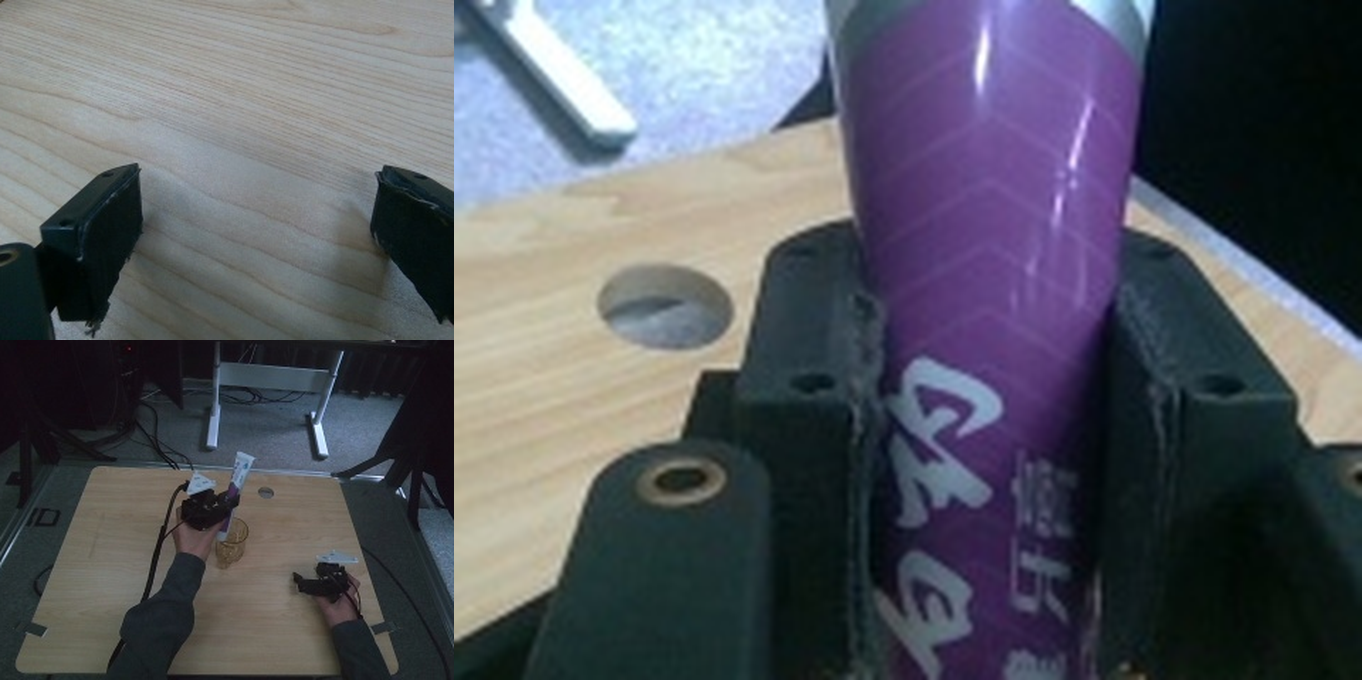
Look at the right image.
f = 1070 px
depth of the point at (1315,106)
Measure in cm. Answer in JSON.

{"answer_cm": 121.9}

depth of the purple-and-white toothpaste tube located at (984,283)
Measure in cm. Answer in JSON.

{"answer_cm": 8.7}

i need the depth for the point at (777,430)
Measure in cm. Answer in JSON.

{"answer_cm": 7.6}

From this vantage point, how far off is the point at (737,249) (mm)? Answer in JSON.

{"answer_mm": 430}

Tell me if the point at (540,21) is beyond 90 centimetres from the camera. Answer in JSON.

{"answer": true}

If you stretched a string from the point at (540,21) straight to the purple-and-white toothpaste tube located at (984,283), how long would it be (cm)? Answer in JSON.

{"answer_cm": 176.3}

